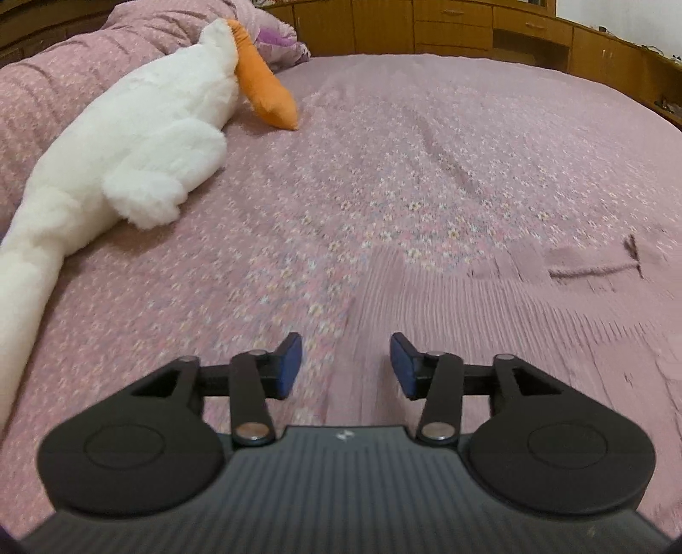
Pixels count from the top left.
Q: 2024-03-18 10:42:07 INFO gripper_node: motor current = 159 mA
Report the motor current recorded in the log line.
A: 159 mA
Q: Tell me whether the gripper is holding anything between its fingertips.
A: No, the gripper is empty.
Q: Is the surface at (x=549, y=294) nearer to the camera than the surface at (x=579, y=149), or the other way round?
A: The surface at (x=549, y=294)
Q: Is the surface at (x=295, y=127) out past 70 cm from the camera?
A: No
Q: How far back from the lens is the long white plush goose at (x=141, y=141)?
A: 31 cm
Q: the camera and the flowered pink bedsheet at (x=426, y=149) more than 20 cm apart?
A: Yes
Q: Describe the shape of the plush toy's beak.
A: Long and tapered, wider at the tip
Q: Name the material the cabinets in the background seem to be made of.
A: Wood
